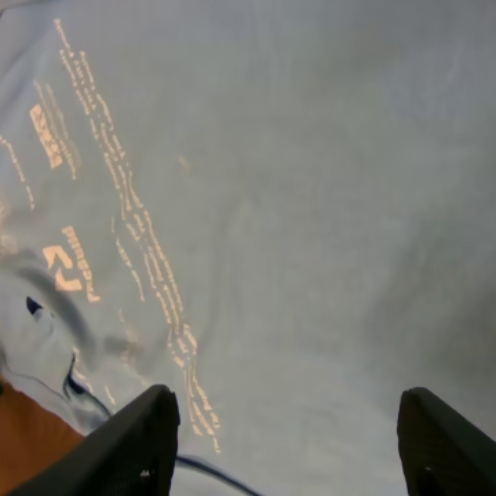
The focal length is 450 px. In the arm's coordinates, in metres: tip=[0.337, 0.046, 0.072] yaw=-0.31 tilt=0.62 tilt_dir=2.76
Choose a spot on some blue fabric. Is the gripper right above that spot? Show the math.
Blue fabric: at (403, 207)
Going straight down, the gripper lands at: (423, 275)
Gap right in the image ≈ -0.010 m
Gap up in the image ≈ 0.023 m
Image right, in the arm's axes = (cos(yaw), sin(yaw)) = (cos(-0.31), sin(-0.31)) = (0.952, -0.305)
Image up, in the arm's axes = (-sin(yaw), cos(yaw)) = (0.305, 0.952)
Move = gap right × image right + gap up × image up = -0.010 × (0.952, -0.305) + 0.023 × (0.305, 0.952) = (-0.003, 0.025) m
New position = tip + move = (0.337, 0.046) + (-0.003, 0.025) = (0.334, 0.071) m
Length of the move = √((-0.003)² + 0.025²) = 0.025 m
Lined up (within 0.02 m)? 0.025 ≥ 0.02, so no
